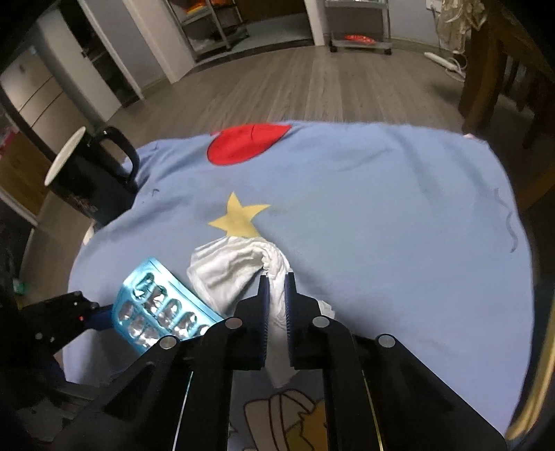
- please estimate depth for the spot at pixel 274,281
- 12 cm
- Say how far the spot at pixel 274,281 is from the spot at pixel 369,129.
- 16 cm
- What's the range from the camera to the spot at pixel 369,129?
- 17 cm
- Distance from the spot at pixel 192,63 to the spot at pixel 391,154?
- 206 cm
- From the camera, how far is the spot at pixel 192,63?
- 137 cm
